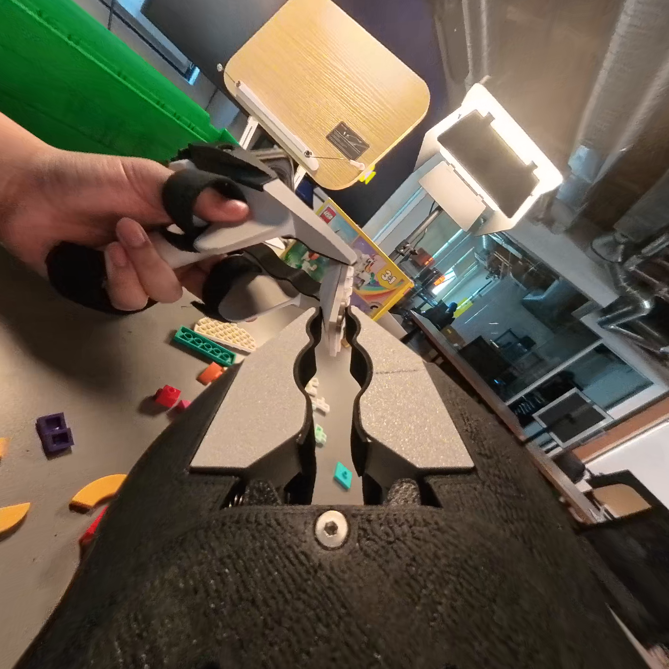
- what is distance of the point at (448, 30) to the camera
Answer in centimeters.
= 139.0
- What's the depth of the point at (155, 174) in this frame? Answer in centimeters.
= 14.2
- How much distance separates the camera from the point at (521, 101)? Answer in centimeters.
= 320.8
- Need depth of the point at (118, 130) from the camera. Answer in centimeters.
= 23.8
